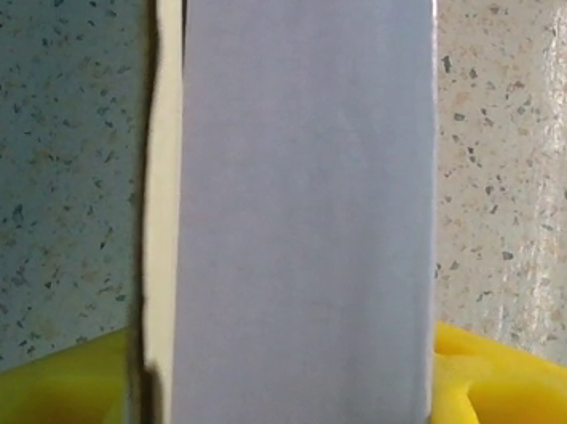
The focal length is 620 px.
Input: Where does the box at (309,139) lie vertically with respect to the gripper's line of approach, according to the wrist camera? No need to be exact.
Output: Up by 0.04 meters.
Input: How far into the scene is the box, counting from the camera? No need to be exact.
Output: 0.06 meters.
